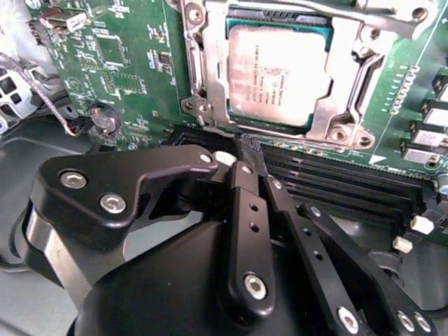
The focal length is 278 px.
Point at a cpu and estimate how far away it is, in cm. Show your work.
Location: (280, 77)
Endpoints: (228, 72), (331, 79)
Size in the image = sqrt((331 - 228)**2 + (79 - 72)**2) = 103 px
Actual size ~ 4.5 cm
Depth = focal length * actual size / size in the image = 278 * 4.5 / 103 = 12.1 cm
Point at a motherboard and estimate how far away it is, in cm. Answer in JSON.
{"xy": [133, 63], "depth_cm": 15.3}
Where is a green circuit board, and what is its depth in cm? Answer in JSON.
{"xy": [126, 77], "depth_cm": 16.3}
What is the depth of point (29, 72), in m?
0.208
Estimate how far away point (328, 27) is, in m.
0.102
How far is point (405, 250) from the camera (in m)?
0.148
